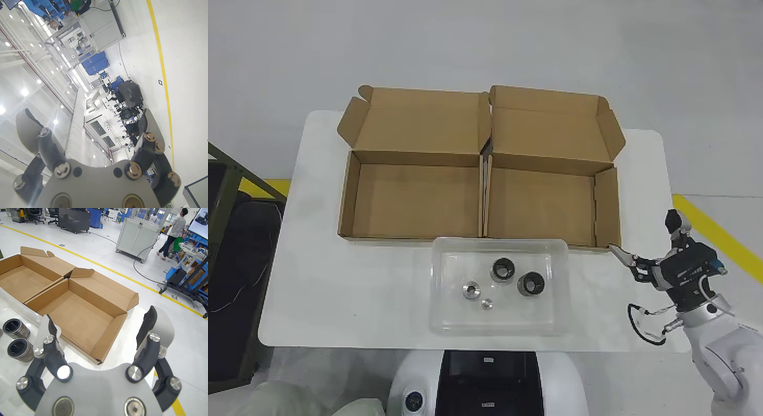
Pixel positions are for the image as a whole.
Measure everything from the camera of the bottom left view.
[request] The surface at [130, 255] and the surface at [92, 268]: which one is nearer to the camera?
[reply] the surface at [92, 268]
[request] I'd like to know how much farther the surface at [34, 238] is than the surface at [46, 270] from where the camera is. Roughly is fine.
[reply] 66 in
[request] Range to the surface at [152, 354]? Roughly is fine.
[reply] 3 in
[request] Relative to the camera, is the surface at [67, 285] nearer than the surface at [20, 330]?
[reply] no
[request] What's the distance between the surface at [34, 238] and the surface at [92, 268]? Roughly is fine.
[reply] 71 in
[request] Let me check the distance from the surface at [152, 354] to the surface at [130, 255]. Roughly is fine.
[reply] 133 in
